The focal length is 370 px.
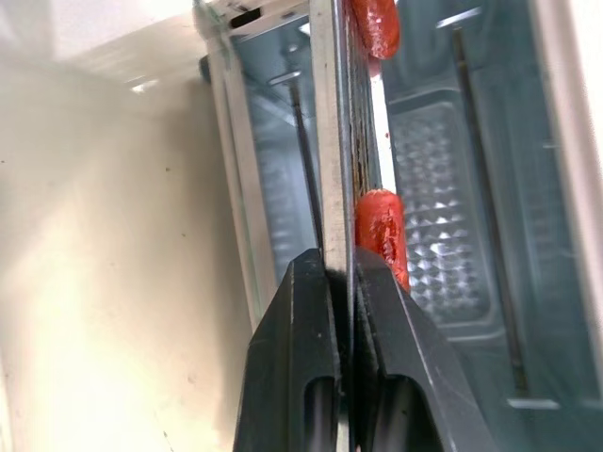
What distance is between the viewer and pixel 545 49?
0.461 feet

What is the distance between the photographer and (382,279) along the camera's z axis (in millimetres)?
71

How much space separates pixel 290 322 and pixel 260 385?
0.011m

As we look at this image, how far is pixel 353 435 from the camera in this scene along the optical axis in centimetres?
6.6

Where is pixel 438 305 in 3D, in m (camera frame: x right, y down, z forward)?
(0.111, 0.062, 0.288)

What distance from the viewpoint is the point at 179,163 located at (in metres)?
0.230

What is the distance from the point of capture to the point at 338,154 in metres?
0.071

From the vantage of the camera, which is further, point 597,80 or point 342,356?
point 597,80

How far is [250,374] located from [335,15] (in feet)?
0.235

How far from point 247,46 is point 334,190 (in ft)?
0.556

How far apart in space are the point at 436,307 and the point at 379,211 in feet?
0.690

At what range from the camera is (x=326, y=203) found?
0.233 feet

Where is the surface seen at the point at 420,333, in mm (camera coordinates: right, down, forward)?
(21, 18, 62)

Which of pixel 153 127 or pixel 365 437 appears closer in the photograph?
pixel 365 437

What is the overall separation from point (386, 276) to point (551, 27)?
0.131 m

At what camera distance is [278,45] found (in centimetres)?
21.3

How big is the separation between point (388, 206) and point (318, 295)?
0.164ft

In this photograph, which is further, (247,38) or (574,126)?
(247,38)

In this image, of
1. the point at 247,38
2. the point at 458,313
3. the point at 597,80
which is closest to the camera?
the point at 597,80

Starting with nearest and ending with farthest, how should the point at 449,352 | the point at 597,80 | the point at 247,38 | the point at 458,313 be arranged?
the point at 449,352 < the point at 597,80 < the point at 247,38 < the point at 458,313

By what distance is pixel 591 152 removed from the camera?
0.442ft

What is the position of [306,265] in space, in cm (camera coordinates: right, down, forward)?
(0.2, 0.8, 7.9)

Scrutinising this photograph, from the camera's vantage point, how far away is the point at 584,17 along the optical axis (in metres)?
0.133
